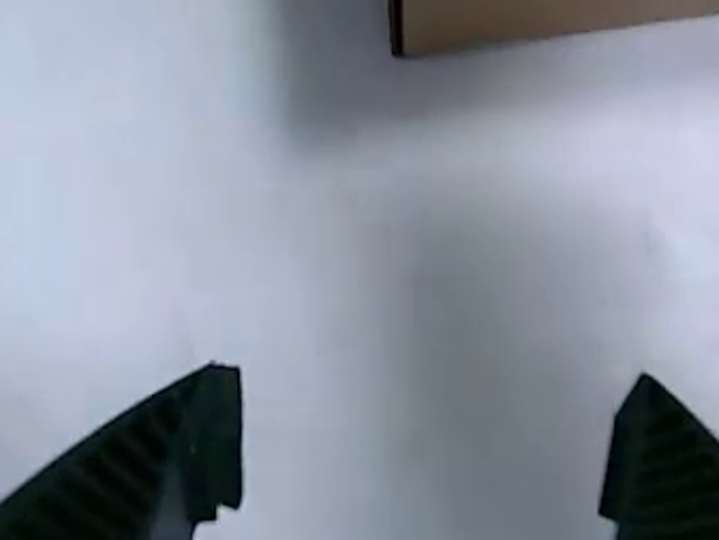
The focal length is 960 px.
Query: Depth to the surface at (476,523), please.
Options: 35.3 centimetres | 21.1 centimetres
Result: 21.1 centimetres
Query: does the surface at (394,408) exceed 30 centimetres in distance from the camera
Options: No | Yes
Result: No
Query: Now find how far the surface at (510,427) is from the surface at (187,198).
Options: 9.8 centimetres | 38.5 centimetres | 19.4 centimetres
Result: 9.8 centimetres
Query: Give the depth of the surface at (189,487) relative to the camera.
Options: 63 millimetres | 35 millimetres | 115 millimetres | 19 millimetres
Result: 115 millimetres
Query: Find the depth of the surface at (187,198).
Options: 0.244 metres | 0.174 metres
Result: 0.244 metres
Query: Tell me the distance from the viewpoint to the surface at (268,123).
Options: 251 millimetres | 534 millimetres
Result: 251 millimetres
